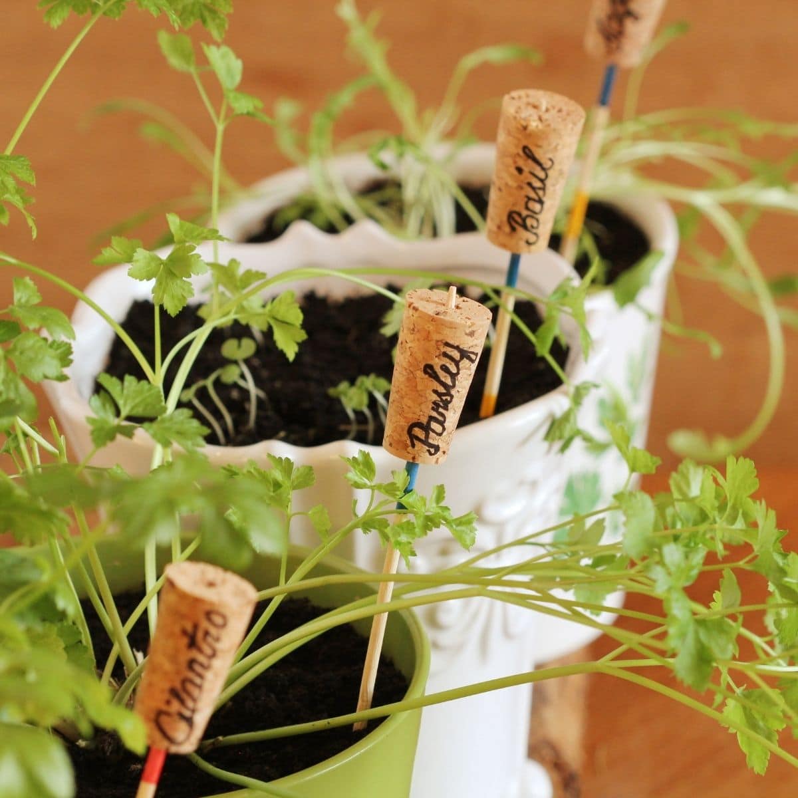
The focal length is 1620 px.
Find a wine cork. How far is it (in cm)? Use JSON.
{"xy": [191, 651], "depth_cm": 36.0}
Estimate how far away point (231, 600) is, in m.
0.356
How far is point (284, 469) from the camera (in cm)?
43.8
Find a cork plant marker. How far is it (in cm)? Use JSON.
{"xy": [424, 410], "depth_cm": 41.6}
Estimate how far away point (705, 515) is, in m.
0.420
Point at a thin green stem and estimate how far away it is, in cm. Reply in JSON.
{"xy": [406, 703], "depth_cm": 41.3}
